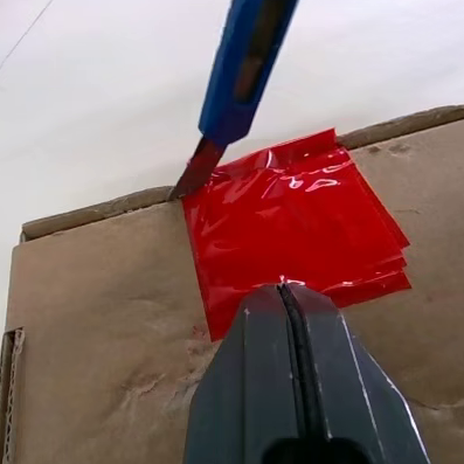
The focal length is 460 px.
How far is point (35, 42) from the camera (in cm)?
32.0
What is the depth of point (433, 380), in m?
0.09
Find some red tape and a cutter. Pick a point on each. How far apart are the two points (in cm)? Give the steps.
Red tape: pixel (290, 228), depth ≈ 11.8 cm
Cutter: pixel (244, 60), depth ≈ 11.1 cm
Offset in the image plane ≈ 4.2 cm
Depth offset = 11.8 - 11.1 = 0.7 cm
Distance = √(offset in the image plane² + depth offset²) = √(4.2² + 0.7²) = 4.3 cm
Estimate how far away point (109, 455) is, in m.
0.09
